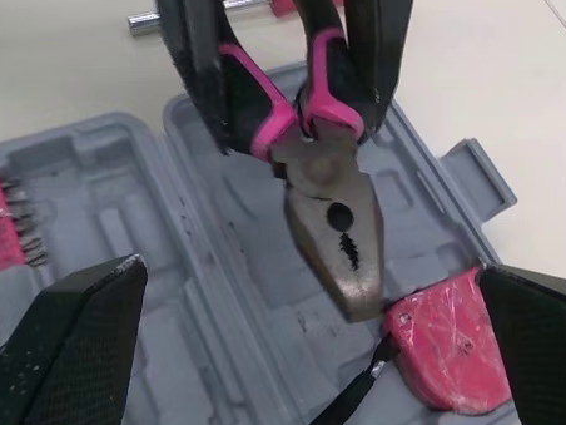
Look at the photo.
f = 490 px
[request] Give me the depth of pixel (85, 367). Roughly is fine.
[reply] 3 inches
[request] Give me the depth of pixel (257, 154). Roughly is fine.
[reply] 6 inches
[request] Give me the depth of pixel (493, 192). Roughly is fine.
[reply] 9 inches
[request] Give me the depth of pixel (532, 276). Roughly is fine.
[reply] 3 inches
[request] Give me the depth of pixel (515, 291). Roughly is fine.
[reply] 3 inches
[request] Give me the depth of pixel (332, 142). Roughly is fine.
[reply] 6 inches
